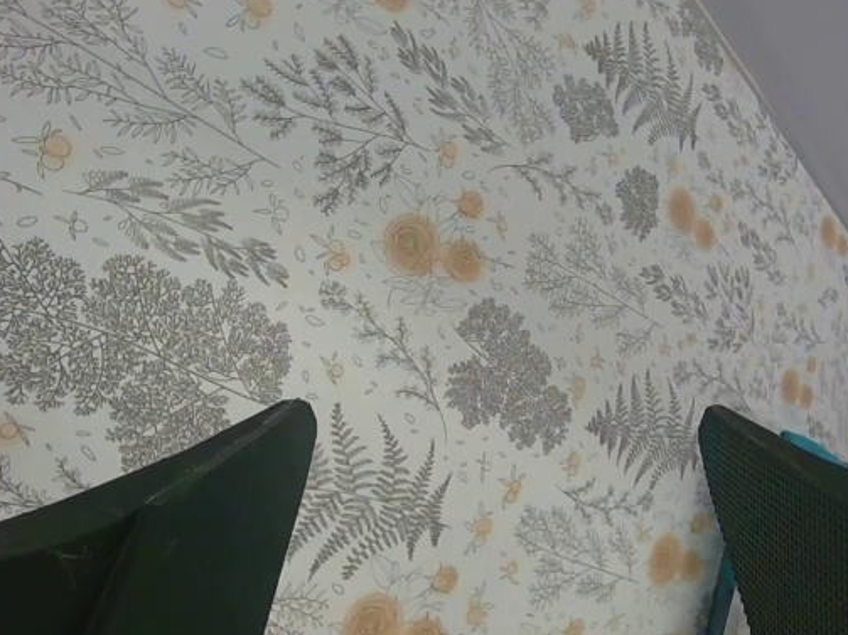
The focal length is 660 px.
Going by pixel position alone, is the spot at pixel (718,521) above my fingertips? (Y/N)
N.
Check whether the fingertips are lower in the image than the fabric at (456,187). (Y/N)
Y.
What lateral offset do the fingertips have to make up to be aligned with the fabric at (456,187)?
Estimate: 3.5 cm left.
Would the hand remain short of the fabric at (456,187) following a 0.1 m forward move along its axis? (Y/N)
Y
